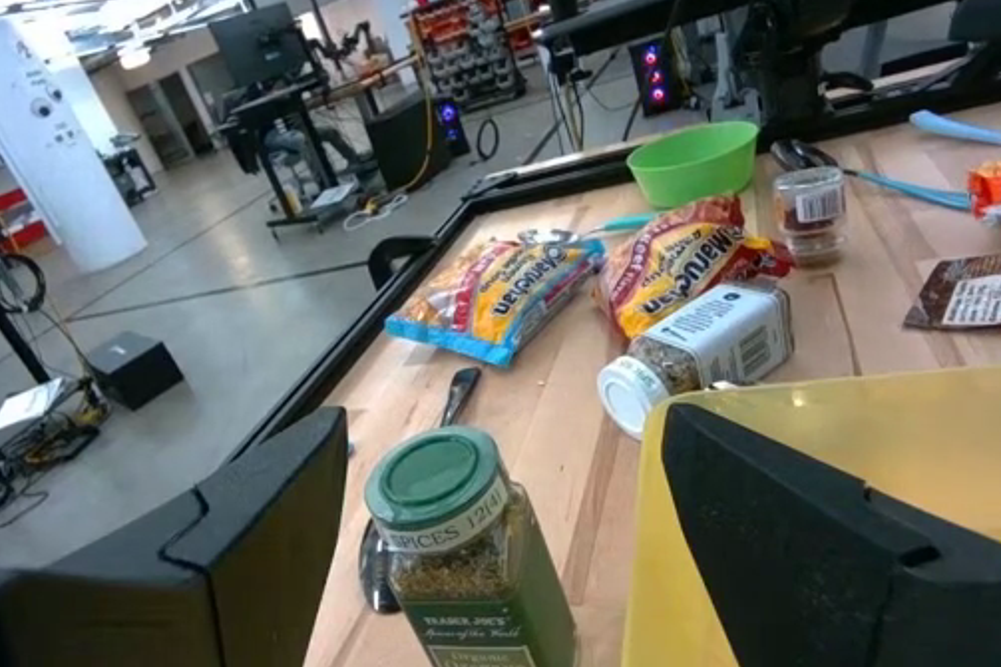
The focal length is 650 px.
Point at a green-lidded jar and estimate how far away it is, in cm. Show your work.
Location: (474, 582)
Edge pixels: (395, 590), (542, 535)
Size in pixels = sqrt((542 - 395)**2 + (590 - 535)**2) = 157 px
Actual size ~ 5.3 cm
Distance from the camera = focal length * actual size / size in pixels = 650 * 5.3 / 157 = 21.9 cm
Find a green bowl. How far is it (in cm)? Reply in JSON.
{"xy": [691, 170], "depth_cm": 56.7}
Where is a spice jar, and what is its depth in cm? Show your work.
Location: (723, 341)
Edge pixels: (607, 410), (789, 301)
Size in pixels = sqrt((789 - 607)**2 + (410 - 301)**2) = 212 px
Actual size ~ 11.5 cm
Distance from the camera = focal length * actual size / size in pixels = 650 * 11.5 / 212 = 35.3 cm
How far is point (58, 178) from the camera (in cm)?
491.2
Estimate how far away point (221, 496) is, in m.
0.073
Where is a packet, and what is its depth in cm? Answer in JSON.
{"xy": [488, 301], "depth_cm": 46.8}
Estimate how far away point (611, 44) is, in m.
1.133
